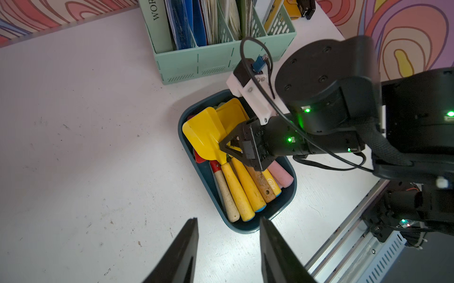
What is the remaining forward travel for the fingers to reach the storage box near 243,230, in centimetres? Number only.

11.3

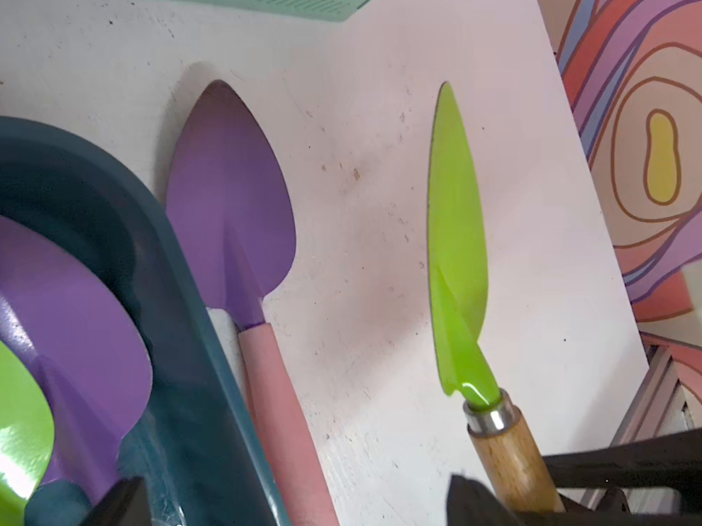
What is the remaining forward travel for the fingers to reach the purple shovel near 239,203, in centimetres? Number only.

15.9

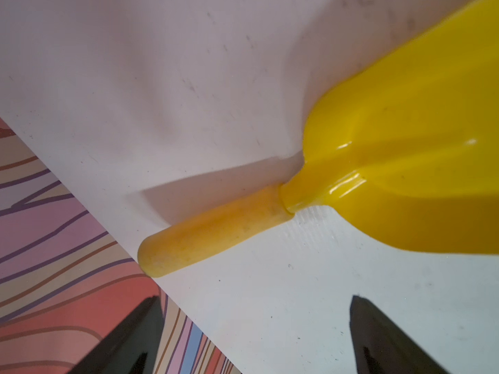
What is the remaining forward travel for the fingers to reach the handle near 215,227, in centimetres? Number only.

3.3

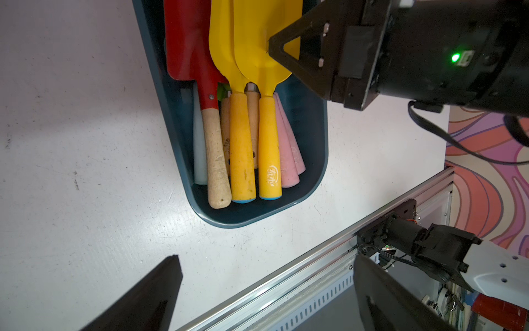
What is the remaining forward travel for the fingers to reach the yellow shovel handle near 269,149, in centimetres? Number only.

11.4

